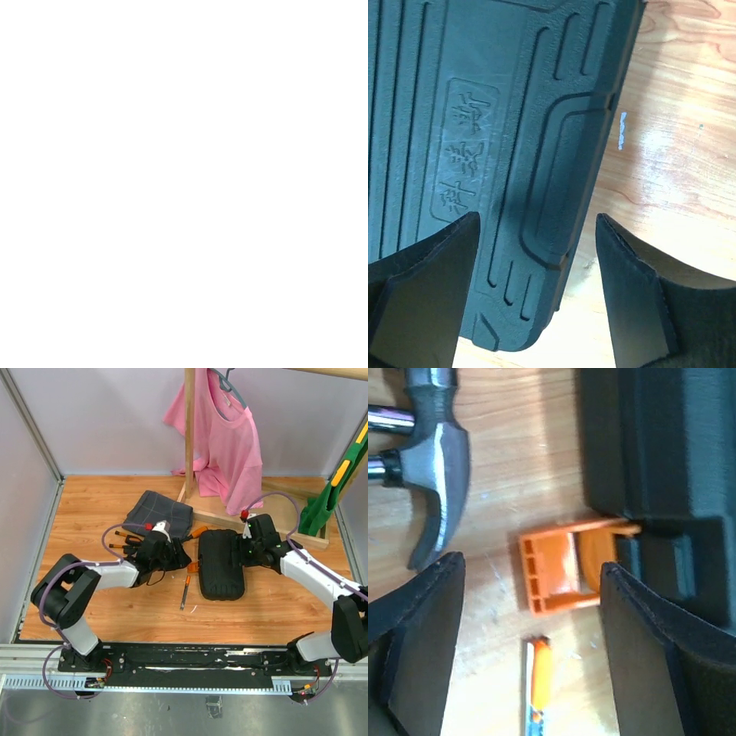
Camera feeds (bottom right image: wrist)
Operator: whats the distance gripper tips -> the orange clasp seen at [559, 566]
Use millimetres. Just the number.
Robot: 37
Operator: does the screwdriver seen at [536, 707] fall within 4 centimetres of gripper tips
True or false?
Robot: False.
